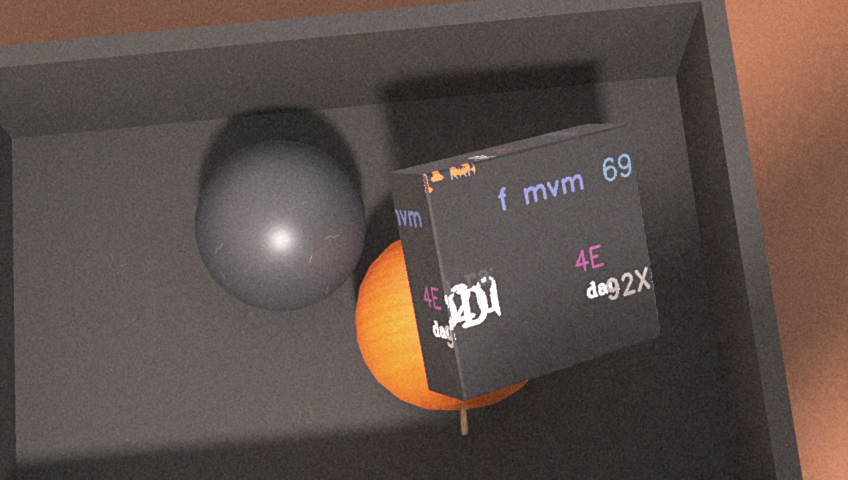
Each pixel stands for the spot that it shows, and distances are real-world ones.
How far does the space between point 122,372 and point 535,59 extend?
209mm

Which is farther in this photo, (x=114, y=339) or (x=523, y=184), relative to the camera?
(x=114, y=339)

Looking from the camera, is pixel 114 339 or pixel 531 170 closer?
pixel 531 170

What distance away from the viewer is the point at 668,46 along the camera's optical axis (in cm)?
61.3

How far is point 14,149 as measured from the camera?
64.2 cm

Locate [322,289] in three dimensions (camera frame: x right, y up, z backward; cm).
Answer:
(-3.9, -1.9, -57.9)

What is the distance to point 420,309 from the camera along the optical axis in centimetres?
52.0

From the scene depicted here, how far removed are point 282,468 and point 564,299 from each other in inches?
5.78

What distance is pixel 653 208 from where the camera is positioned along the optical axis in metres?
0.63

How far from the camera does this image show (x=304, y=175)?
1.866 feet

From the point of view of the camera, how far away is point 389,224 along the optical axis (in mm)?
628

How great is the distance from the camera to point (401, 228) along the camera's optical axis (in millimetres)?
518

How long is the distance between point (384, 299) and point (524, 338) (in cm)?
6.1

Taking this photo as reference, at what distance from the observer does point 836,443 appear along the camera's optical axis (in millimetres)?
600

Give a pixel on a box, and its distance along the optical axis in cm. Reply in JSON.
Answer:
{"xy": [525, 258], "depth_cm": 51.5}

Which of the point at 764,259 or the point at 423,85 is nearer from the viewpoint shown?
the point at 764,259

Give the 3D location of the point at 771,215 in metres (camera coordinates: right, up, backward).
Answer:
(0.144, 0.010, -0.628)

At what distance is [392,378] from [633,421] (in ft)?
0.35
